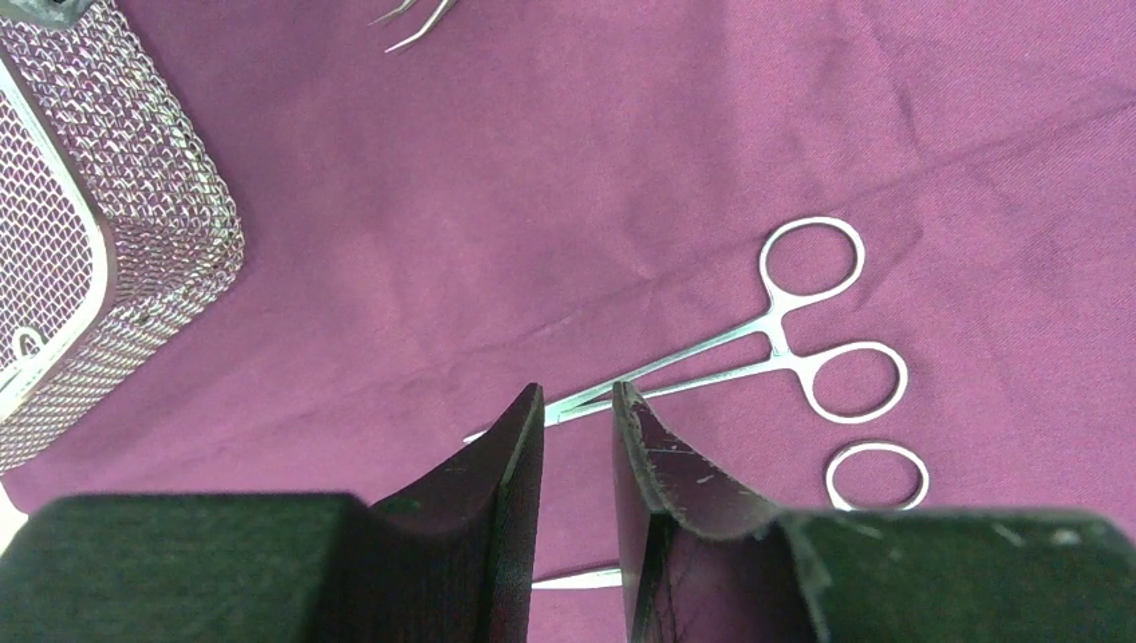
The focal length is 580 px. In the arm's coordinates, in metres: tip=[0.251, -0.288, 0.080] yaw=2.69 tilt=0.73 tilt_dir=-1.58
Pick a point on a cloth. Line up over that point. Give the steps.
Cloth: at (519, 186)
Spot straight below the gripper: (639, 340)
Gap right in the picture ~ -0.045 m
Gap up in the picture ~ 0.053 m
Picture right, in the arm's axes = (cos(yaw), sin(yaw)) = (cos(2.69), sin(2.69)) = (-0.900, 0.436)
Picture up, in the arm's axes = (-sin(yaw), cos(yaw)) = (-0.436, -0.900)
Move = gap right * picture right + gap up * picture up = -0.045 * (-0.900, 0.436) + 0.053 * (-0.436, -0.900) = (0.017, -0.067) m
Target = tip + move = (0.251, -0.288) + (0.017, -0.067) = (0.268, -0.355) m
Distance to move = sqrt(0.017**2 + (-0.067)**2) = 0.069 m
Lined up before the move (within 0.02 m)? 0.069 >= 0.02, so no
